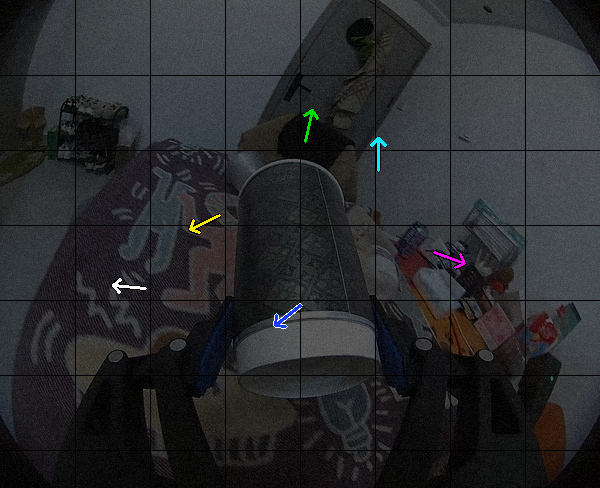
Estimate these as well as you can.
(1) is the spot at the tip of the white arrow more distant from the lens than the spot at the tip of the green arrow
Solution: no
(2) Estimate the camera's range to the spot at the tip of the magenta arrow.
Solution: 73.7 centimetres
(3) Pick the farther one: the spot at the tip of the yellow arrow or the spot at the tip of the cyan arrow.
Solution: the spot at the tip of the cyan arrow
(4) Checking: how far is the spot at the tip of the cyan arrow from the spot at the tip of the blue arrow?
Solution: 194.3 centimetres
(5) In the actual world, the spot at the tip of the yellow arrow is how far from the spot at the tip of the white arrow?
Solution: 15.3 centimetres
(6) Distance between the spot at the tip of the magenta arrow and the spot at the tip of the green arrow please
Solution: 144.7 centimetres
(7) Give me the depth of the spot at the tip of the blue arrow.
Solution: 8.2 centimetres
